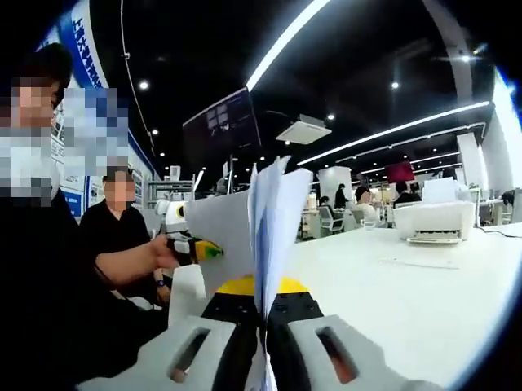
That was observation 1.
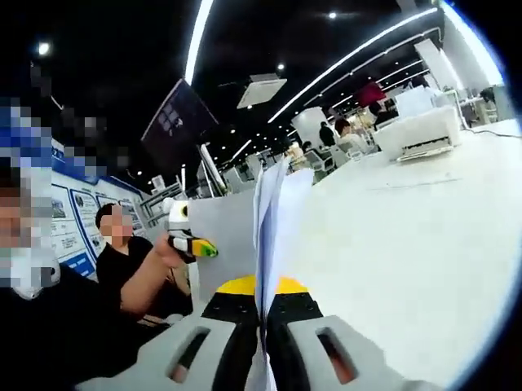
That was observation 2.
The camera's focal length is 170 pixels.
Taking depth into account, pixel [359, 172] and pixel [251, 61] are 9.3 ft apart.
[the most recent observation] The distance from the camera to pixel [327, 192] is 2.2 ft.
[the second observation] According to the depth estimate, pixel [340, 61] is 8.6 ft from the camera.
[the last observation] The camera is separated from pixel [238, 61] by 7.1 ft.
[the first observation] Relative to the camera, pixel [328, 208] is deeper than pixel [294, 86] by 4.1 ft.
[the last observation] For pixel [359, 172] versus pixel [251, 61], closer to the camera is pixel [359, 172].
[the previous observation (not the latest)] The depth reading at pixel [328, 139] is 13.5 ft.
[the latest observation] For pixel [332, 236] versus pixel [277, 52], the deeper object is pixel [277, 52].
